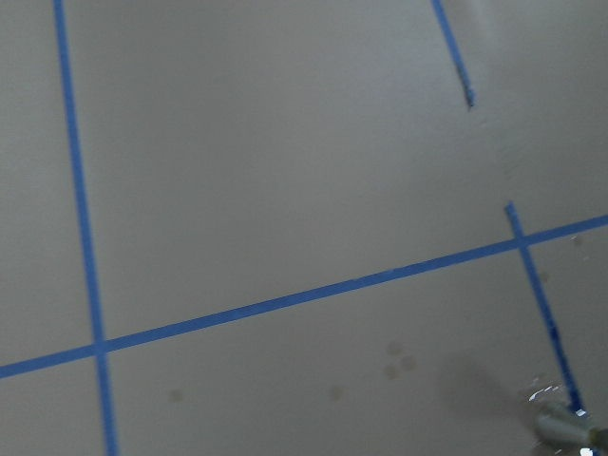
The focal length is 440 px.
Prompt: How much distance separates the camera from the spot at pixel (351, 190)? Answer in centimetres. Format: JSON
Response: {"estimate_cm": 44}

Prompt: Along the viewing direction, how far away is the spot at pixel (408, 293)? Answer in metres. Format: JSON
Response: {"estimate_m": 0.42}

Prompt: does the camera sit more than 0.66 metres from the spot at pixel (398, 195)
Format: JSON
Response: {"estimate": false}

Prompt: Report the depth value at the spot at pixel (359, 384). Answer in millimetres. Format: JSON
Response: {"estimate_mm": 394}

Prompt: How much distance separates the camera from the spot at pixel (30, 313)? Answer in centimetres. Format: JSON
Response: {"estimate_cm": 39}

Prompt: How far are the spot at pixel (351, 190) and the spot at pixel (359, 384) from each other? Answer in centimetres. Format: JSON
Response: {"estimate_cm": 18}

